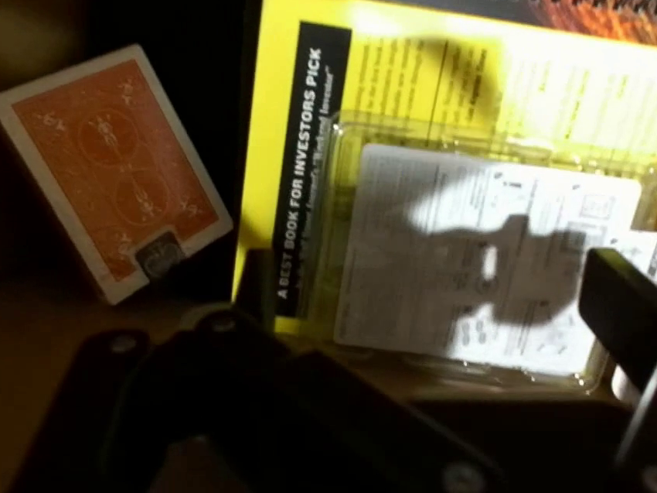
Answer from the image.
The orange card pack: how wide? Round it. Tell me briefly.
Looks like 7 centimetres.
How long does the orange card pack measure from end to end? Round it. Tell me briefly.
Approximately 10 centimetres.
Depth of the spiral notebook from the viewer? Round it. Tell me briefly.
Close to 23 centimetres.
